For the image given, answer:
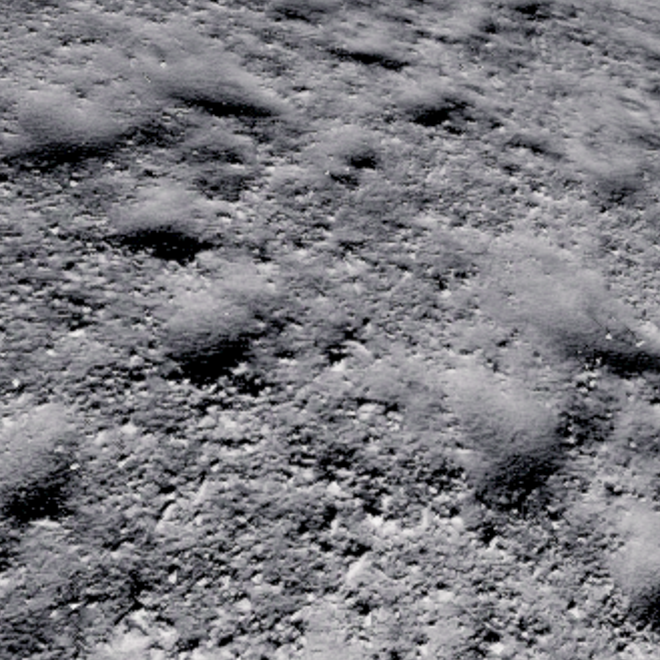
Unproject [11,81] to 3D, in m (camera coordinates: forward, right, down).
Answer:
(5.03, -2.74, -2.14)

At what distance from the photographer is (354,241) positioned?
5.35 metres

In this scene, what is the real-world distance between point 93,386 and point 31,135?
91.8 inches

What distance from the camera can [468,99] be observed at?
7.41 meters

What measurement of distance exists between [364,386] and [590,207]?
3.78 m

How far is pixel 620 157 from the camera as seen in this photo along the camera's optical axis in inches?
306

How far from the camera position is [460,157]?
21.7 feet

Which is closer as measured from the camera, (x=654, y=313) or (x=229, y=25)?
(x=654, y=313)

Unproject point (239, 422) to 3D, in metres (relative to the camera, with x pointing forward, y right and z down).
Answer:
(4.02, -0.58, 0.55)

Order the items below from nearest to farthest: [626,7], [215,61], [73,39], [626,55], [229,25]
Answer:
1. [73,39]
2. [215,61]
3. [229,25]
4. [626,55]
5. [626,7]

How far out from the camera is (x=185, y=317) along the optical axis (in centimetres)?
430

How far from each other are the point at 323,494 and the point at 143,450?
110 cm

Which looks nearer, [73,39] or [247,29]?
[73,39]

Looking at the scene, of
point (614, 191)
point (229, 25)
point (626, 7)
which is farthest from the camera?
point (626, 7)

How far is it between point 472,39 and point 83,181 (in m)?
5.95

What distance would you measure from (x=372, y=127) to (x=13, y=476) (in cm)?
470

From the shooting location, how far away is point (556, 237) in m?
6.36

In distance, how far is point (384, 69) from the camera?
7204 mm

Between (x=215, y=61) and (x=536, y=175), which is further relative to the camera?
(x=536, y=175)

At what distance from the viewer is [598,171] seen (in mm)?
7395

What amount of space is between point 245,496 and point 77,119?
11.2ft

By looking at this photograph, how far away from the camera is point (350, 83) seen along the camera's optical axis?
267 inches

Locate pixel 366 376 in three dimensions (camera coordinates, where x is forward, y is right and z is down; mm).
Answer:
(4585, 223, 294)
